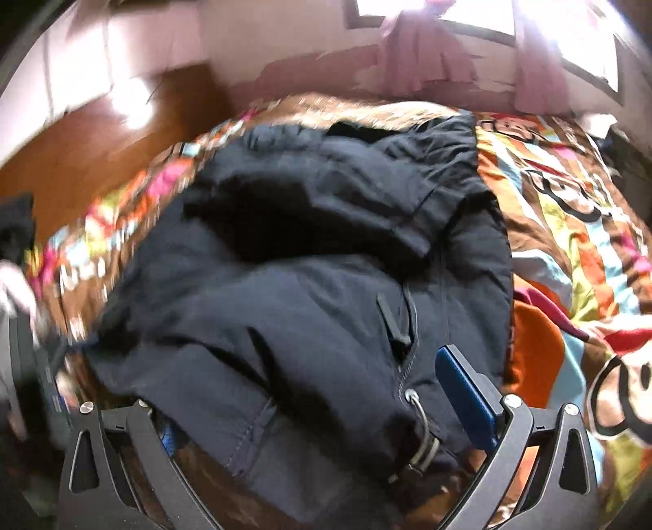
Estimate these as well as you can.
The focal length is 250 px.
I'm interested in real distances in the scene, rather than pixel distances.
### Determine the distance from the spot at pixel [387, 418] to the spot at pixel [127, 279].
31.7 cm.

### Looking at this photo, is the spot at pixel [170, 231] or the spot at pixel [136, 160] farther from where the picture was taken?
The spot at pixel [136, 160].

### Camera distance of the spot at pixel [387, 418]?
12.1 cm.

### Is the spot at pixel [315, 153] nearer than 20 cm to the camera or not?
No.

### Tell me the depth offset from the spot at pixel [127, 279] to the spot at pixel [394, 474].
-13.2 cm.

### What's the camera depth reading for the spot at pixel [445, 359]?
9.5 cm.

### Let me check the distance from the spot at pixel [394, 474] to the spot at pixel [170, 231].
35.8 cm.

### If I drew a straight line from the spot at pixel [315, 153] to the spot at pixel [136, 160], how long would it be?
101.0 cm.

